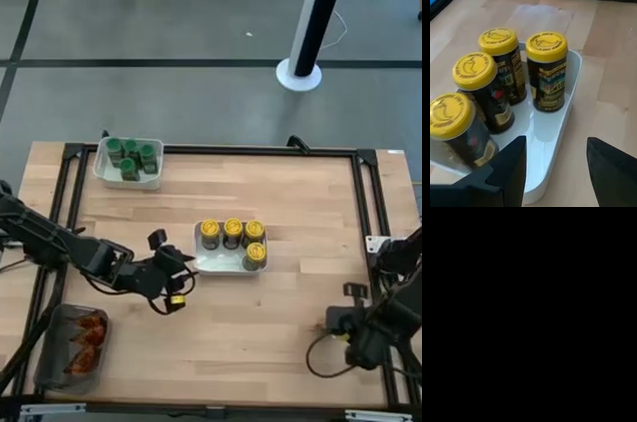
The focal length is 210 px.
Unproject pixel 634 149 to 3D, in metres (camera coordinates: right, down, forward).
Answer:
(0.131, 0.060, 0.276)

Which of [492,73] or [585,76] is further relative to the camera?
[585,76]

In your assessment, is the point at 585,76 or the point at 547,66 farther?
the point at 585,76

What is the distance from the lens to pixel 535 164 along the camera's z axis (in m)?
0.273

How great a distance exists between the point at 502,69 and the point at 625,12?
1.134 feet

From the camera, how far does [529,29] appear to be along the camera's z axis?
46.5 cm

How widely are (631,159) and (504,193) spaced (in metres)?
0.047

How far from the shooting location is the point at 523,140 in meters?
0.100

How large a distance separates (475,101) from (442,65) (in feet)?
0.703

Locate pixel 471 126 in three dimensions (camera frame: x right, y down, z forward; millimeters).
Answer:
(-60, 22, 207)

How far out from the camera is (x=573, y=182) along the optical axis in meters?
0.258

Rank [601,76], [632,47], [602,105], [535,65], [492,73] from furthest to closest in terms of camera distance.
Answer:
[632,47] → [601,76] → [602,105] → [535,65] → [492,73]

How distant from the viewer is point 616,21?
452mm

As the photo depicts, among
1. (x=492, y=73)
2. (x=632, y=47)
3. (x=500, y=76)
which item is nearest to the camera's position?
(x=492, y=73)

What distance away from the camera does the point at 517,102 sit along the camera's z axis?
13.05 inches

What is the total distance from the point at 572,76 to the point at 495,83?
0.113 m

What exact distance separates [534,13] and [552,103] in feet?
0.952

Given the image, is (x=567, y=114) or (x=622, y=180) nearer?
(x=622, y=180)

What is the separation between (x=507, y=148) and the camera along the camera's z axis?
0.288 feet

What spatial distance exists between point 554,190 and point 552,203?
0.015m

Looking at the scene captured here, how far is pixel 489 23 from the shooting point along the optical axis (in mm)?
493

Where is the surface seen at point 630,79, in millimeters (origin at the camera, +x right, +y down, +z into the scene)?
(159, -39, 351)

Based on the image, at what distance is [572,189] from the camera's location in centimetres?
25.3
